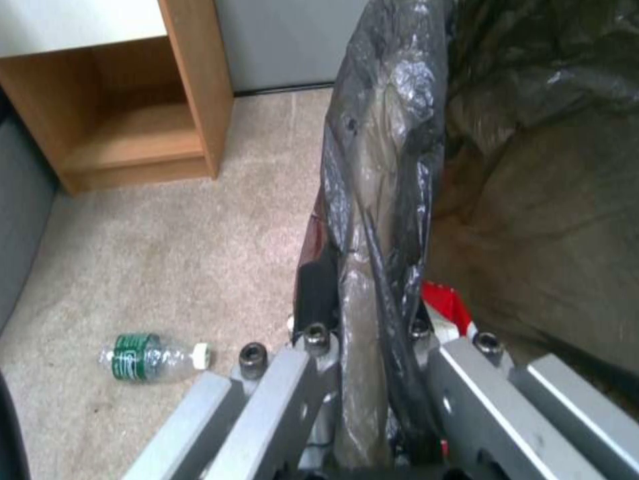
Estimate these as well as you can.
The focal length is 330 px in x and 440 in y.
The camera's distance to the surface at (74, 24) comes out to 64 cm.
Of the surface at (125, 395) and the surface at (54, 284), nearest the camera position is the surface at (125, 395).
From the lens, the green-labelled bottle near (150, 357) is about 59 cm away.
Seen from the camera, the surface at (71, 259) lies at a depth of 76 cm.
In this image, the depth of the surface at (275, 138) is roughly 99 cm.
Between the surface at (238, 318) and the surface at (105, 132), the one closer to the camera is the surface at (238, 318).
